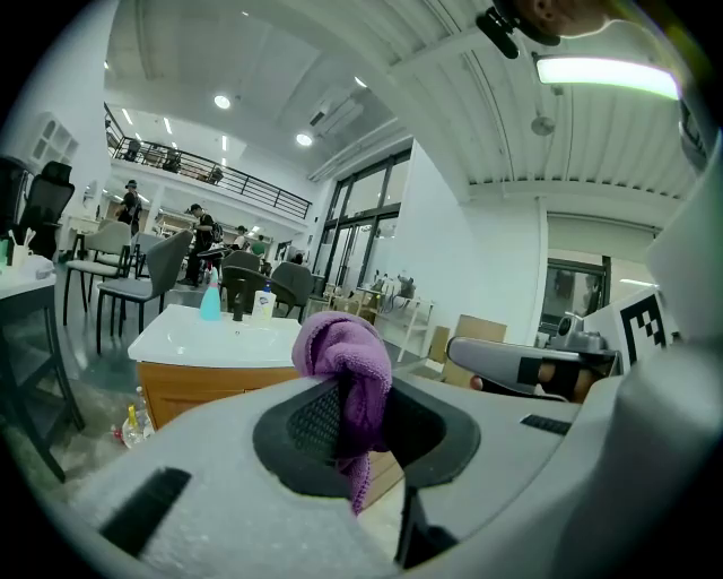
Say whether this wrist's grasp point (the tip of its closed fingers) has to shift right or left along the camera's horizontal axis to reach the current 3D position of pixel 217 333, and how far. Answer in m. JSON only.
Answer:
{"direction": "left", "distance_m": 0.500}

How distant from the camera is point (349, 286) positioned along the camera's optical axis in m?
4.32

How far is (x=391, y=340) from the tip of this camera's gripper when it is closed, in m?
2.69

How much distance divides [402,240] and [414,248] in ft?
1.04

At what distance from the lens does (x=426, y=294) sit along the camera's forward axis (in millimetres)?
2543

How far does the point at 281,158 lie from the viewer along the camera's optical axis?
4.98 m

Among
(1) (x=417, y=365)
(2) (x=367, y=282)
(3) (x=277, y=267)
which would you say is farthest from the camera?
(2) (x=367, y=282)

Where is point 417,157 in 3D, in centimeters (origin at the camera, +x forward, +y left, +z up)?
(308.7, -123.7, 278.7)

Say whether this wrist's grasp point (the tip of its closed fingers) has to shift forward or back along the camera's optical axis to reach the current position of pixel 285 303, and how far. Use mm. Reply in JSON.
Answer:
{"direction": "forward", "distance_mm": 977}

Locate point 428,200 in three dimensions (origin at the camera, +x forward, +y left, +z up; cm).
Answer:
(276.7, -123.1, 154.0)

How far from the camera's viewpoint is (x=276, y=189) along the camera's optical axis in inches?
204.79

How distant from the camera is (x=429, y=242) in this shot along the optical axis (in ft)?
8.69

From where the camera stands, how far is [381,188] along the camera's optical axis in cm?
421.7

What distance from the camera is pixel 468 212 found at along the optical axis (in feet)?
7.32

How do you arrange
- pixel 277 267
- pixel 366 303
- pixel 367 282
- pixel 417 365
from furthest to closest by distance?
pixel 367 282
pixel 366 303
pixel 417 365
pixel 277 267

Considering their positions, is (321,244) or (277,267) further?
(321,244)

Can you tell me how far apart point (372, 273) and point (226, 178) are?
556.3 cm

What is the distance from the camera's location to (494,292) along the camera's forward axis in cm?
185.6

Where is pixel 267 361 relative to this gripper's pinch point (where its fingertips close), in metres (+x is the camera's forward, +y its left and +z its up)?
(0.325, 0.278, -0.165)

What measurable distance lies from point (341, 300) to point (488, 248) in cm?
235.2

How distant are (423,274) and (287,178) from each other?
589.7 cm

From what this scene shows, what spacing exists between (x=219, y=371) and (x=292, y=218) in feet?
21.20

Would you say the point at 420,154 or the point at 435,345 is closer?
the point at 435,345

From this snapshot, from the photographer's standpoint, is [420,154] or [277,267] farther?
[420,154]

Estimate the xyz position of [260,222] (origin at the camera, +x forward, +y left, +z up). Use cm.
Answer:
(523.1, 347.0, 222.0)

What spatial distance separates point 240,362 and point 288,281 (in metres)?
1.34

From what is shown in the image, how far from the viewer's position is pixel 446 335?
7.137ft
